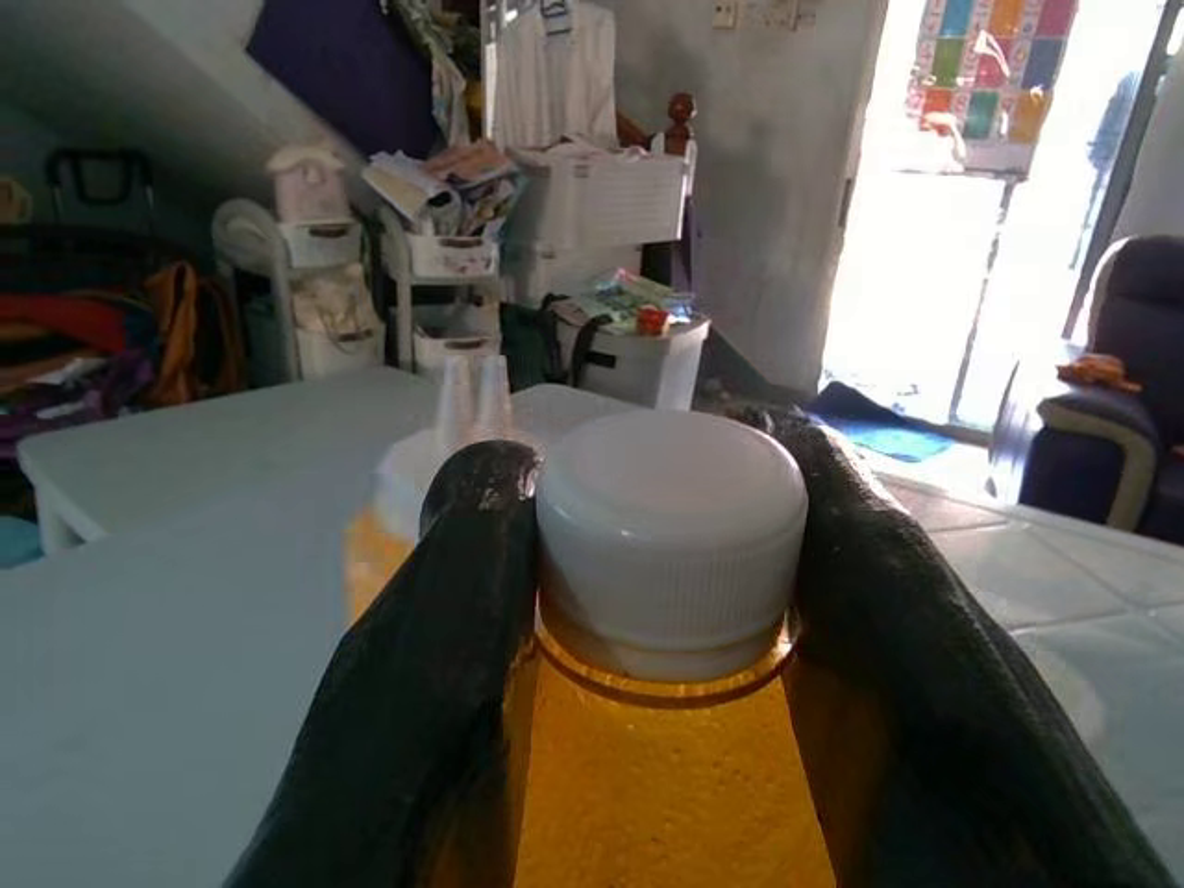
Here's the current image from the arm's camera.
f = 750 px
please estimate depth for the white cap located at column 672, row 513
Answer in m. About 0.070 m
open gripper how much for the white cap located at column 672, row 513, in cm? About 2.5 cm
